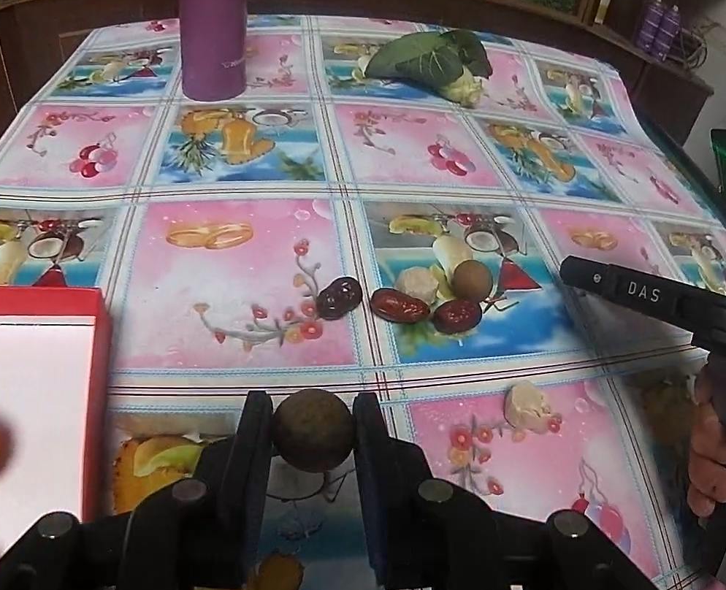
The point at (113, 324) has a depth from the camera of 8.3 in.
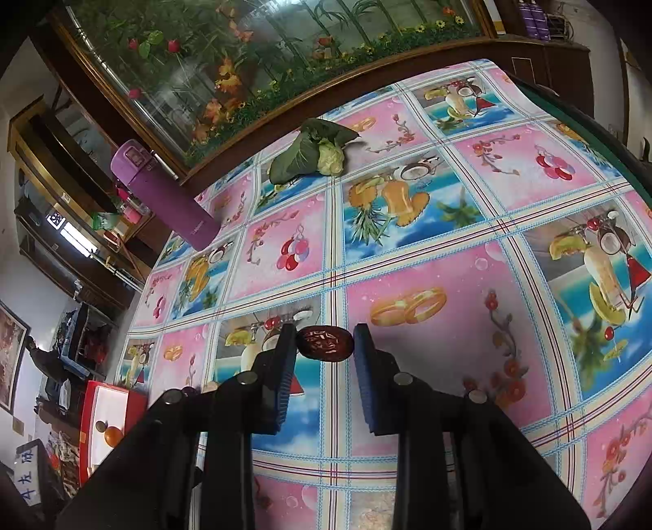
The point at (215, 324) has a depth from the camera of 10.0 in.
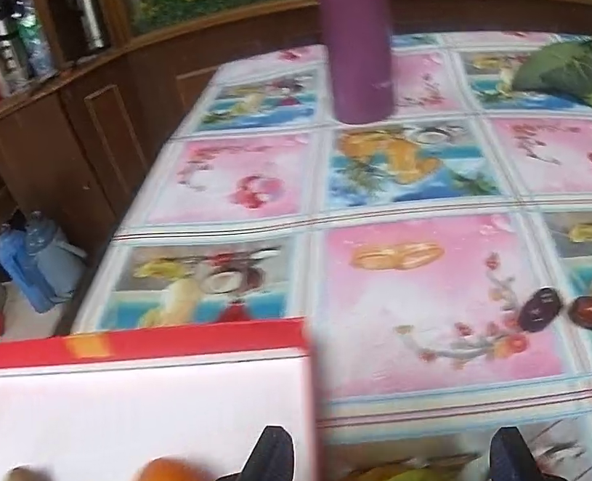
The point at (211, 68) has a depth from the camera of 50.3 in.
